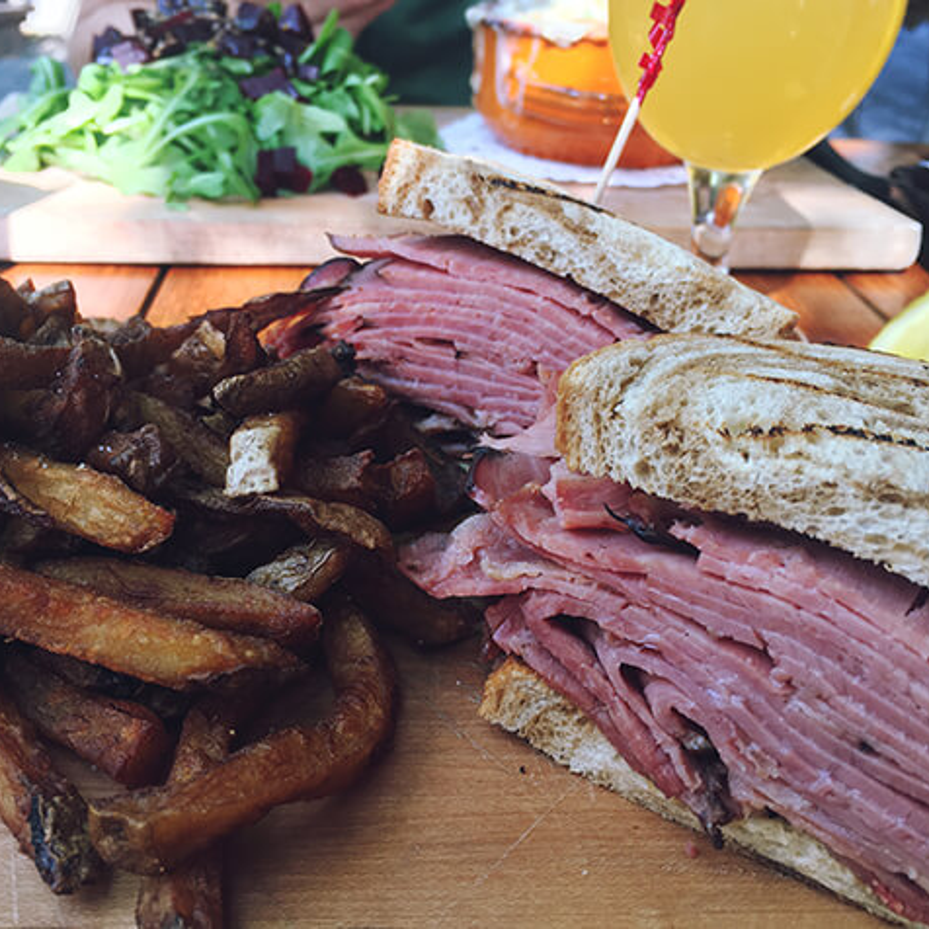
the depth at the orange ceramic pot @ <553, 94> (millimeters)? A rough figure will do. Answer: 487
Could you estimate how far the skin-on fries @ <73, 619> is from the camera (millimeters)? A rough figure will do. Answer: 246
From the camera, how far is point <383, 45> (millimeters)? A rough figure will do. Answer: 675
Find the distance between the orange ceramic pot @ <553, 94> and the sandwich half @ <504, 289>. Answer in millimeters. A rough figure will do. Answer: 169
Which has the larger depth value, point <793, 793> or the sandwich half @ <504, 289>? Answer: sandwich half @ <504, 289>
Check if point <192, 151> is closer to camera than point <785, 428>. Answer yes or no. Answer: No.
